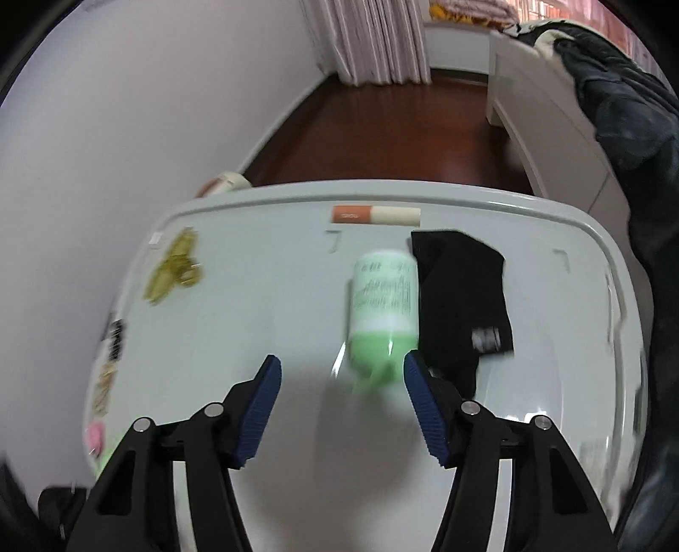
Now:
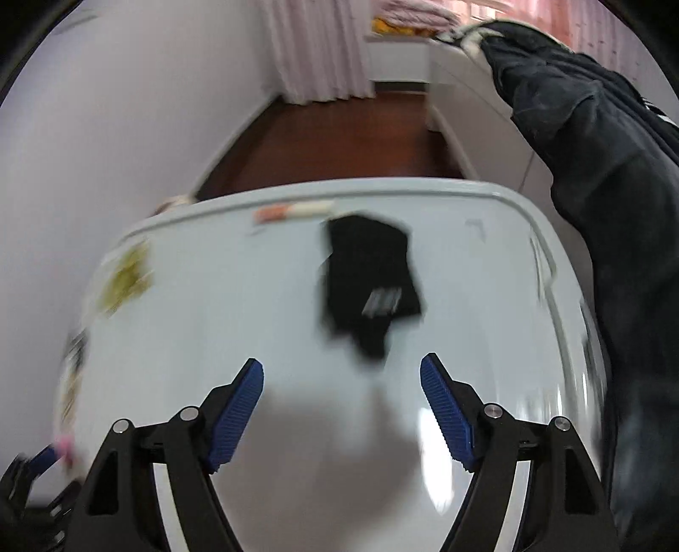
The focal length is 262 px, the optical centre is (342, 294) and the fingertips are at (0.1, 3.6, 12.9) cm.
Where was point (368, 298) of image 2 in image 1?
[474, 332]
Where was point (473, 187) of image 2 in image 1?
[558, 211]
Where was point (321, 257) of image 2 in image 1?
[407, 269]
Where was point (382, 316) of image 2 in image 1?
[488, 351]
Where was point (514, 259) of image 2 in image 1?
[591, 296]
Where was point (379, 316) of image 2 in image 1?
[487, 350]
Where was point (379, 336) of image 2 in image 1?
[472, 370]
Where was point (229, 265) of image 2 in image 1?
[300, 264]
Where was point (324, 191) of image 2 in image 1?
[406, 193]
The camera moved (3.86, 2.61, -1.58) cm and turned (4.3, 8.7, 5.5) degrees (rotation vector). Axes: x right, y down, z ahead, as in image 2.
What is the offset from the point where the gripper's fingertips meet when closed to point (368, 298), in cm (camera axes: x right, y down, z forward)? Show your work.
Match in image 1: (474, 332)
Lens distortion: too large to triangulate
Depth by eye ≈ 17.0 cm
Right of the camera = (x − centre x) × depth / focal length = (368 − 342) × 17.0 / 262 = 1.7 cm
Down from the camera = (y − centre y) × depth / focal length = (298 − 294) × 17.0 / 262 = 0.3 cm
Offset = (right, down, depth) − fingertips = (1.7, 0.3, 17.0) − (0.1, 3.6, 12.9) = (1.6, -3.3, 4.1) cm
Between the fingers? no
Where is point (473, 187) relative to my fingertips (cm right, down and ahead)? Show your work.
Match in image 1: (558, 211)
Lens distortion: too large to triangulate
Depth by eye ≈ 24.7 cm
Right of the camera ≈ 14.7 cm
Down from the camera ≈ -11.9 cm
Offset = (right, down, depth) − fingertips = (14.7, -11.9, 24.7) − (0.1, 3.6, 12.9) = (14.6, -15.5, 11.8) cm
Between the fingers? no
